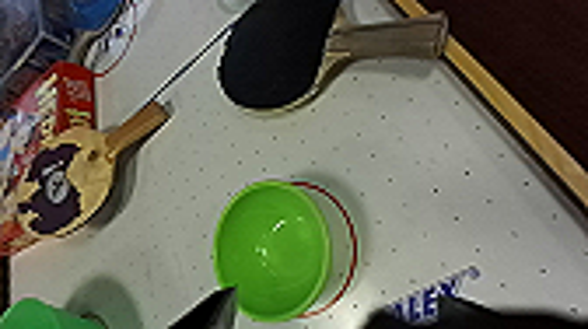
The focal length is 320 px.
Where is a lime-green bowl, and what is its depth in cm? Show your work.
Location: (271, 243)
Opposite edges: (215, 252), (327, 252)
Span in the image = 327 - 215 = 112 px
Actual span ≈ 10.1 cm
Depth = focal length * actual span / span in the image = 320 * 10.1 / 112 = 28.9 cm
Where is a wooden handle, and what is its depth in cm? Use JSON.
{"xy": [148, 117], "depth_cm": 42.9}
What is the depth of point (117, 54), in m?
0.561
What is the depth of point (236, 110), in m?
0.380
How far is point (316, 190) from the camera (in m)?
0.303
